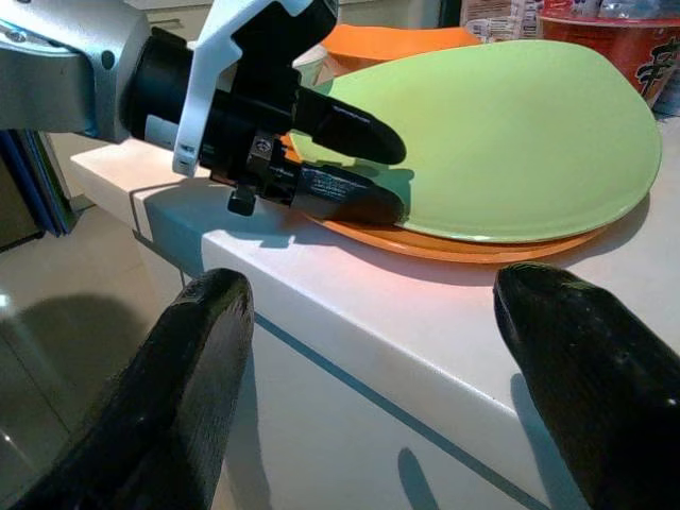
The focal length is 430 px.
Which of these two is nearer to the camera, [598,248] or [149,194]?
[598,248]

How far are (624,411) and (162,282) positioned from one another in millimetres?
390

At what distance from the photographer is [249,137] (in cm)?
19.1

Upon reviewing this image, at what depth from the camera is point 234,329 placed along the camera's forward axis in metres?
0.089

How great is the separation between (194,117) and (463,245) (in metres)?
0.133

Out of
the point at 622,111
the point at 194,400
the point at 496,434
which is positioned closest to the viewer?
the point at 194,400

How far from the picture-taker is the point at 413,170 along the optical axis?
0.273 meters

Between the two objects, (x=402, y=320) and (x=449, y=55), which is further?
(x=449, y=55)

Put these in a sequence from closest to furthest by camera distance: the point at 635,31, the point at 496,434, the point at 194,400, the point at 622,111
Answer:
1. the point at 194,400
2. the point at 496,434
3. the point at 622,111
4. the point at 635,31

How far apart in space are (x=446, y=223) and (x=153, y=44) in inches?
6.19

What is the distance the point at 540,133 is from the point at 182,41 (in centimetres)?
21.6

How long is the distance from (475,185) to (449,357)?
0.120m

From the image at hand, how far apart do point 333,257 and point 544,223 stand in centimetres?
10.5

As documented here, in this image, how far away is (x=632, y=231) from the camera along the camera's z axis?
9.00 inches

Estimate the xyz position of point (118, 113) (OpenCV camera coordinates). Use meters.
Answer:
(-0.094, -0.059, 0.187)

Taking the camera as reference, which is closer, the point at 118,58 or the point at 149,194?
the point at 118,58

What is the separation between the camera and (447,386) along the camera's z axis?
163 mm

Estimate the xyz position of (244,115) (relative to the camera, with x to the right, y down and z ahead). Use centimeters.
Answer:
(-3.9, -5.8, 18.7)

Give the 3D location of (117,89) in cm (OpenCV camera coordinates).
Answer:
(-9.0, -6.6, 17.9)

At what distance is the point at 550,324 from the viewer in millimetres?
77

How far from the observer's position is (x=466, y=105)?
31.1cm

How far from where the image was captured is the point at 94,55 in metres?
0.172

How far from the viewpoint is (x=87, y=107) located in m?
0.186
